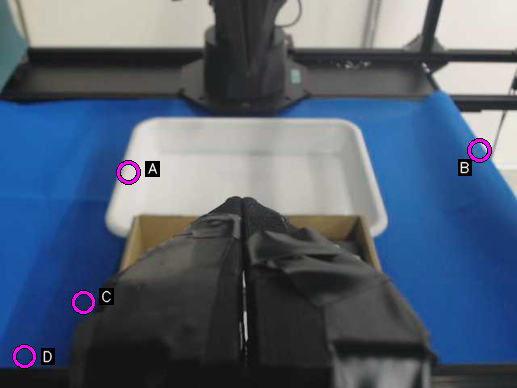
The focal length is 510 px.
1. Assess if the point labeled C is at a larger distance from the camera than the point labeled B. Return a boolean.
false
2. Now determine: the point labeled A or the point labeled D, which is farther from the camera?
the point labeled A
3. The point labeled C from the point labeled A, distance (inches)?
6.2 inches
